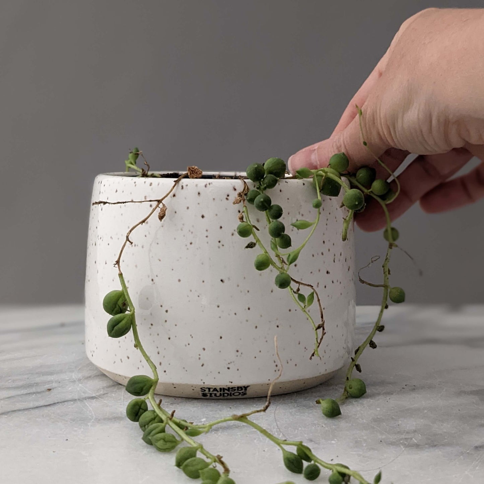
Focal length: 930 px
the white ceramic planter seen at x=215, y=289, width
A rough figure will do. Write numbers in words.
twelve centimetres
